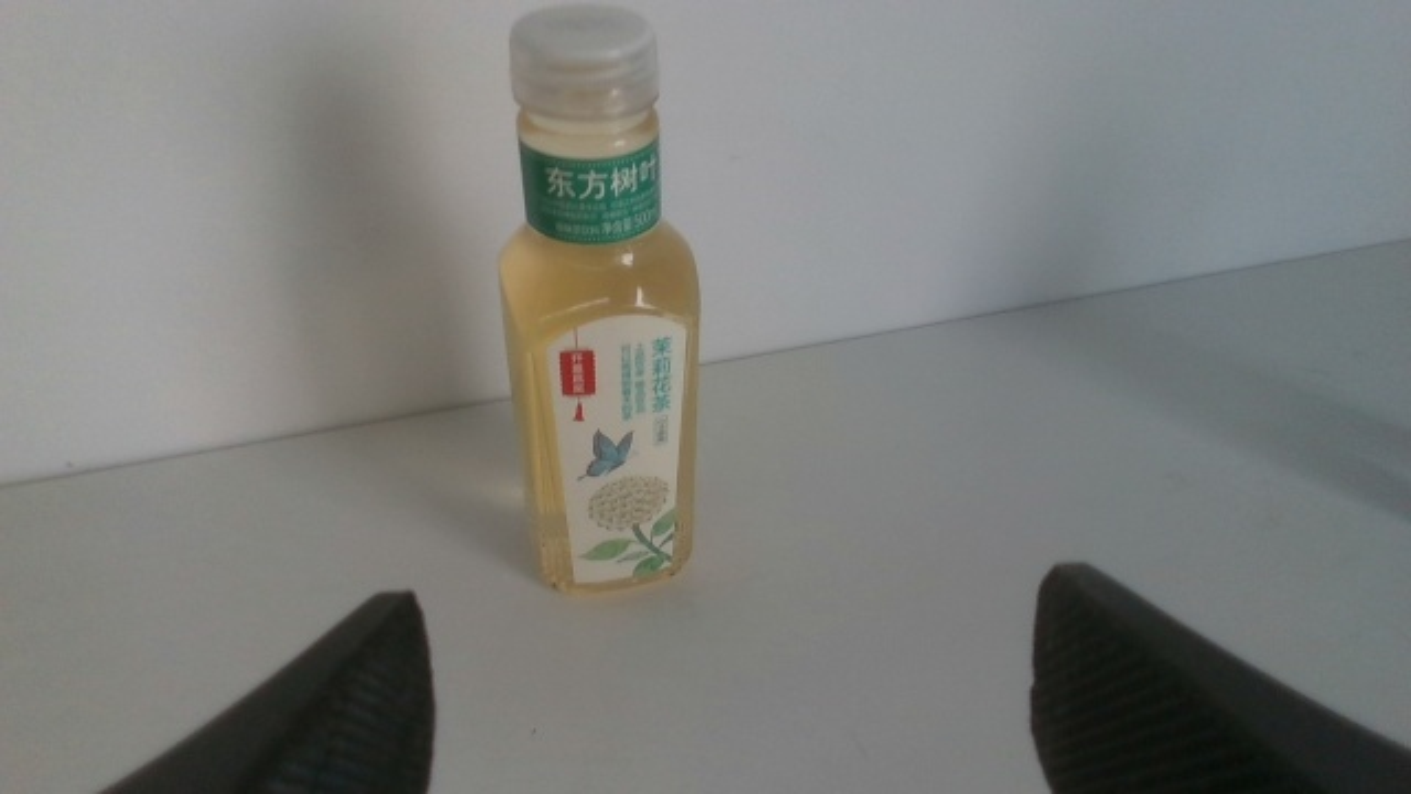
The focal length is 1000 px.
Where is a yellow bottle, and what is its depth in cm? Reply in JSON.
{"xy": [602, 329], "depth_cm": 29.1}
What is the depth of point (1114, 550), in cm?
39.3
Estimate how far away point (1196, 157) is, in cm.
49.9
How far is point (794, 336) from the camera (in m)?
0.495
